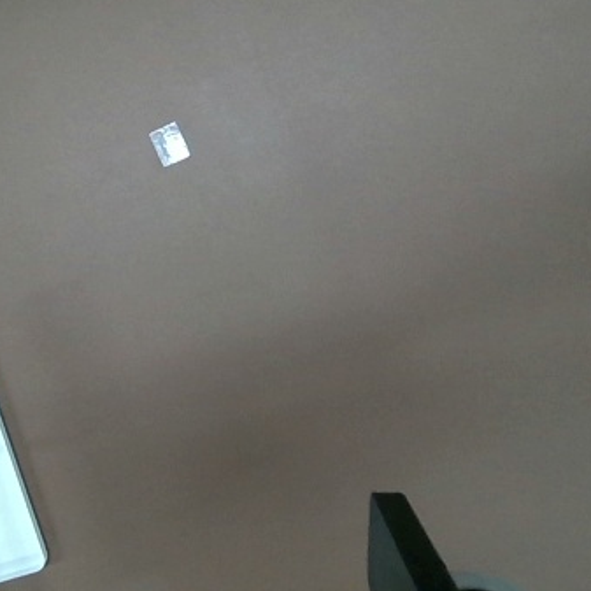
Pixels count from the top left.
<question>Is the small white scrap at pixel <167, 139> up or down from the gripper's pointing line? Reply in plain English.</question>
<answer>For pointing at the small white scrap at pixel <167, 139>, the required vertical shift in the tool frame is up.</answer>
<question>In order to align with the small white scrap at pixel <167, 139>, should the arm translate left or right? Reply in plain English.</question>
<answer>From the hand's current position, the small white scrap at pixel <167, 139> is to the left.</answer>
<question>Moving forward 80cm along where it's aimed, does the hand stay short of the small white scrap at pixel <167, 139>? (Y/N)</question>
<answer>N</answer>
